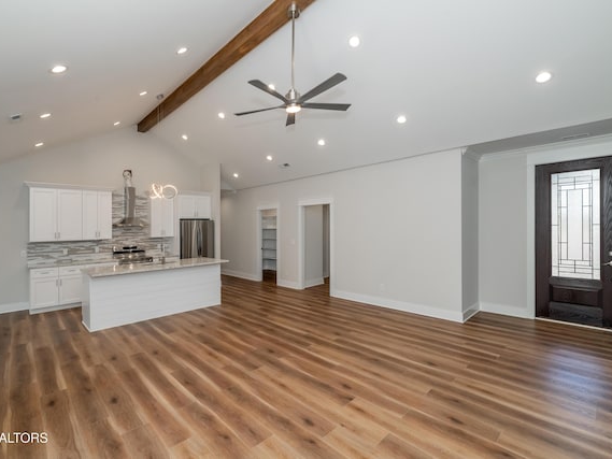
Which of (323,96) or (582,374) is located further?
(323,96)

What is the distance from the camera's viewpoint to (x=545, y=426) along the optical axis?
2.48 m

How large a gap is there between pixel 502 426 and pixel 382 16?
3.96 m

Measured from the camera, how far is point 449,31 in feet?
10.6

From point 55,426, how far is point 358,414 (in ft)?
8.02

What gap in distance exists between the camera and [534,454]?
7.15 ft

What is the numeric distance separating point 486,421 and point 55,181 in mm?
8065

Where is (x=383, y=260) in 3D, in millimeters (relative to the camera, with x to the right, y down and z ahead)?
(1519, 616, 6095)

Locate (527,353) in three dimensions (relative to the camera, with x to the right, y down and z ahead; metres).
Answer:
(2.74, 1.53, 3.89)

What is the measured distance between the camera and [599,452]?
2.22 metres

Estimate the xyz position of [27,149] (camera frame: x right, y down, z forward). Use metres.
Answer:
(-5.14, -1.47, 5.42)

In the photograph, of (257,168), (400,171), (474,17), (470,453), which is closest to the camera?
(470,453)

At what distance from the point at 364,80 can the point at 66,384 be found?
493 centimetres

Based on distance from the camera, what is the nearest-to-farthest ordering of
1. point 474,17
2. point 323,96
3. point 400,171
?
point 474,17, point 323,96, point 400,171

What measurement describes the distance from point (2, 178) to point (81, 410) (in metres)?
5.47

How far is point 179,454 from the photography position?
2090 mm

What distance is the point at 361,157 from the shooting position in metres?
6.03

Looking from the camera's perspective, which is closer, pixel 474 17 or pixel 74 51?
pixel 74 51

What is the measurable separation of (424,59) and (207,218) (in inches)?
248

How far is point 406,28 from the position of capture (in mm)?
3317

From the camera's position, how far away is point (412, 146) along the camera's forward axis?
210 inches

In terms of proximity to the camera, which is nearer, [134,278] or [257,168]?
[134,278]

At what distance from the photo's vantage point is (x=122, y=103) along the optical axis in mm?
4920
